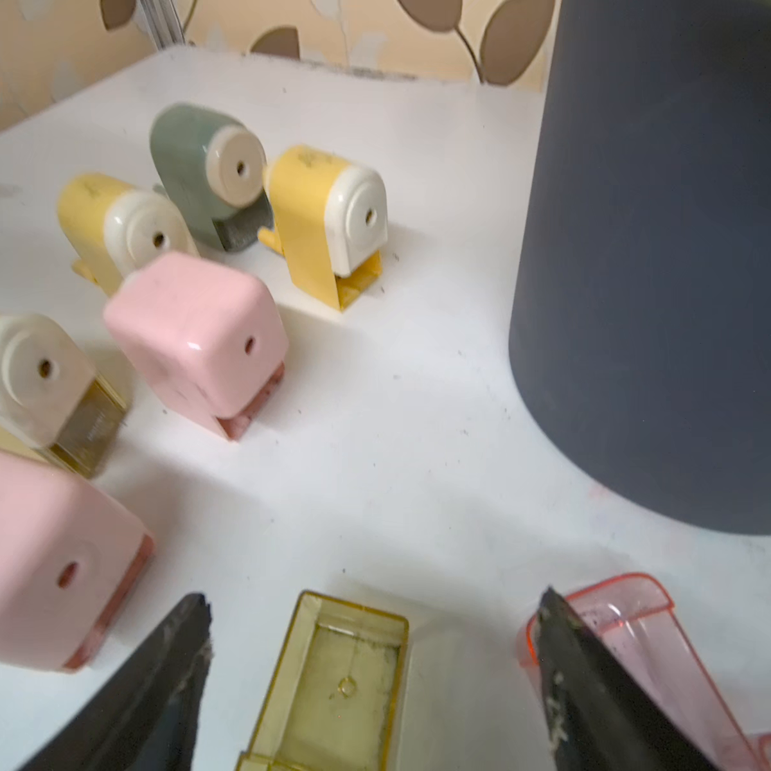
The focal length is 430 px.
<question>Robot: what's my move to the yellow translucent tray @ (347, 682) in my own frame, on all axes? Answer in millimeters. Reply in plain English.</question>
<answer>Move 11 millimeters left, 90 millimeters down and 41 millimeters forward.</answer>
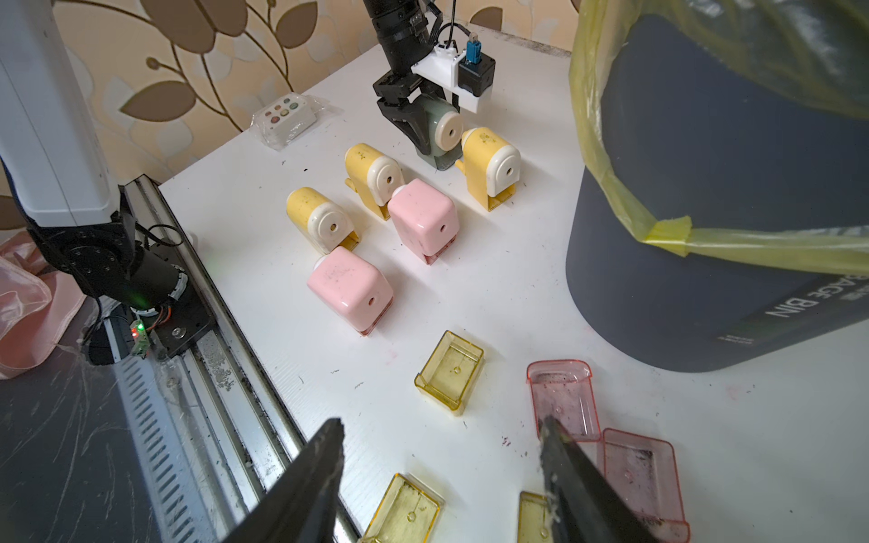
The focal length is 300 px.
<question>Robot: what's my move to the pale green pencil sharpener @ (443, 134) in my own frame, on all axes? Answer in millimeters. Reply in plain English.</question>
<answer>Move 2 millimeters left, 53 millimeters up and 380 millimeters forward.</answer>
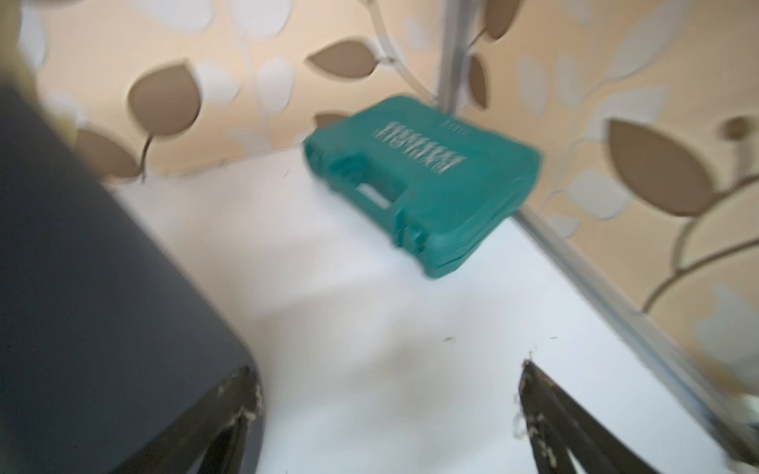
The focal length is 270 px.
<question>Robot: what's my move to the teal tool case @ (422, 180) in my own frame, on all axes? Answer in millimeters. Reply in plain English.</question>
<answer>Move 33 millimeters right, 16 millimeters up and 185 millimeters forward.</answer>
